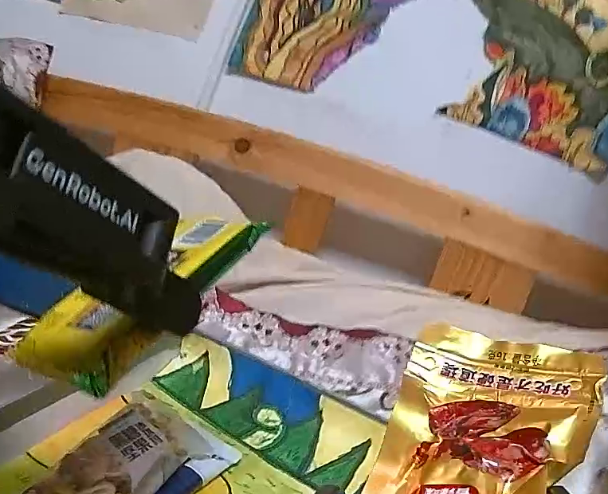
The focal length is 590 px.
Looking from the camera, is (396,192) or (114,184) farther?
(396,192)

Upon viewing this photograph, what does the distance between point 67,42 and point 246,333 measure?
1.908ft

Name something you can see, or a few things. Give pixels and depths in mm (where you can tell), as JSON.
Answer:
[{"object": "gold foil snack pouch", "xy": [476, 485], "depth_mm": 131}, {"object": "yellow packet", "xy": [118, 318]}, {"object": "box", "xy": [246, 437], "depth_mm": 382}]

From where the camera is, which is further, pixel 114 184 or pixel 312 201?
pixel 312 201

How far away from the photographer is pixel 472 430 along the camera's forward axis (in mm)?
144

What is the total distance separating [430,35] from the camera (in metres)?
0.741

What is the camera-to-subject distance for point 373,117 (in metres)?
0.768

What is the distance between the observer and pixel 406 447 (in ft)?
0.469

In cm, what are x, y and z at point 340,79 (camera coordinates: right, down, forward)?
(4.0, -22.2, 77.0)

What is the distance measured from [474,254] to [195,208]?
0.334m

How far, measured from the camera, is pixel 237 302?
597 mm

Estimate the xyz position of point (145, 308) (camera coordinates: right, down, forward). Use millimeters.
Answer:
(-44, 15, 160)

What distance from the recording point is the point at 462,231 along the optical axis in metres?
0.698

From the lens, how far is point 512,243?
2.256 ft

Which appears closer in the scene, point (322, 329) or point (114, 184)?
point (114, 184)

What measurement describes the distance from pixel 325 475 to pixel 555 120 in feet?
1.867

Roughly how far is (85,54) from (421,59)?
1.623ft

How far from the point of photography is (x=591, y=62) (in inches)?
27.47
